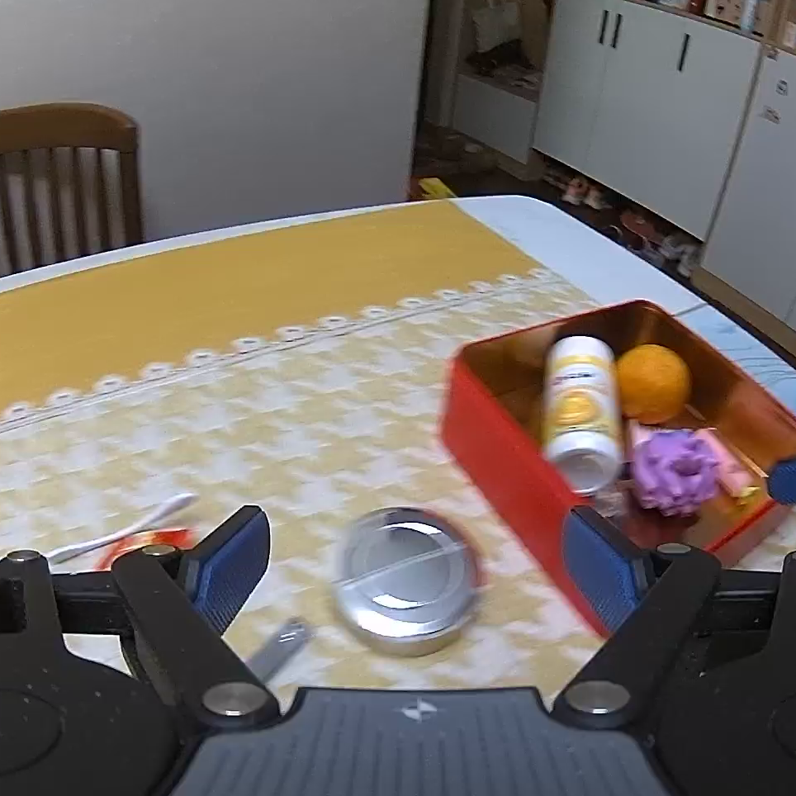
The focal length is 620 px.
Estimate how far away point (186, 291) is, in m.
0.48
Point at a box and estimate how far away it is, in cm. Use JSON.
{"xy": [499, 412], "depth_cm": 32.1}
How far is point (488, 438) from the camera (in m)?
0.33
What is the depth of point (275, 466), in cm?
35.7
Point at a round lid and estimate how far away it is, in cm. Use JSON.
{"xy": [407, 573], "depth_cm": 28.2}
